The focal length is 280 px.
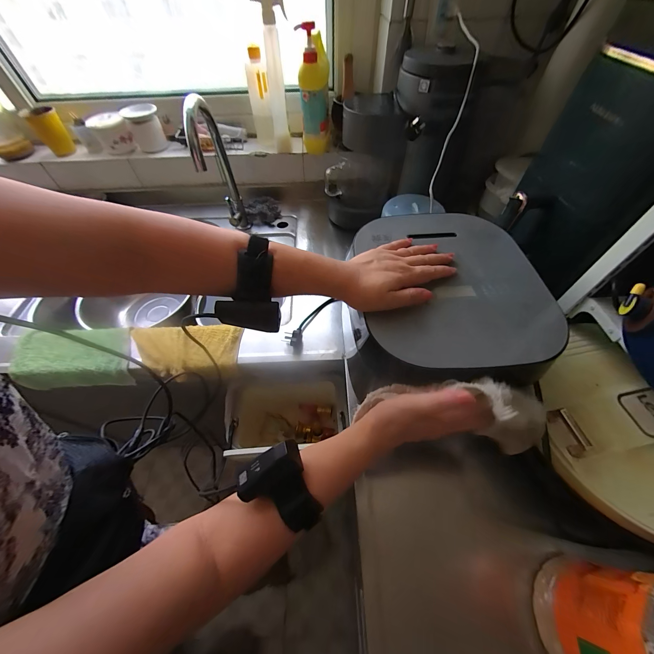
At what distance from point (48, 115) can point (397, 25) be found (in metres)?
0.91

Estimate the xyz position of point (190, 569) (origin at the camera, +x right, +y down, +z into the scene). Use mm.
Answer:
(-118, 211, 239)

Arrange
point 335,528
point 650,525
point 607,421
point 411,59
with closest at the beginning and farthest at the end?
point 650,525 → point 607,421 → point 411,59 → point 335,528

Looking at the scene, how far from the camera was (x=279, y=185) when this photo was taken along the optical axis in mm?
832

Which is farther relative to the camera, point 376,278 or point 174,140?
point 174,140

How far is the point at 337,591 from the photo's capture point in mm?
942

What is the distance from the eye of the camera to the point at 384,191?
0.72 metres

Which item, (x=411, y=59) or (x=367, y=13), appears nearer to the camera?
(x=411, y=59)

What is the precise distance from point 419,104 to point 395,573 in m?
1.27

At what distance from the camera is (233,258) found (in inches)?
11.42

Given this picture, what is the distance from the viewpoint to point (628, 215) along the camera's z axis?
1.184 ft

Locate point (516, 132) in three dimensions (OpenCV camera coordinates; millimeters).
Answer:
(440, -452, 639)

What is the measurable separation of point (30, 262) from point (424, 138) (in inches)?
25.50

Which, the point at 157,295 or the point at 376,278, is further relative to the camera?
the point at 157,295

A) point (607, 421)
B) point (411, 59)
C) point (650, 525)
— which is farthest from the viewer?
point (411, 59)

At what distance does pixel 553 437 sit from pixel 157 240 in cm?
50.9

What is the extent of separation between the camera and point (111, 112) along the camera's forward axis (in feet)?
2.42

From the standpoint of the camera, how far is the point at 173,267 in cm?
27.0

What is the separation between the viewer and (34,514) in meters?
0.23

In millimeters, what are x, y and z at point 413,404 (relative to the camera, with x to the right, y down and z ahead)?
(87, 78, 276)

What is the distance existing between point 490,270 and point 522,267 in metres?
0.05

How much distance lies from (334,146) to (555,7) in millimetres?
493

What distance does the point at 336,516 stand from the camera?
1.15 metres
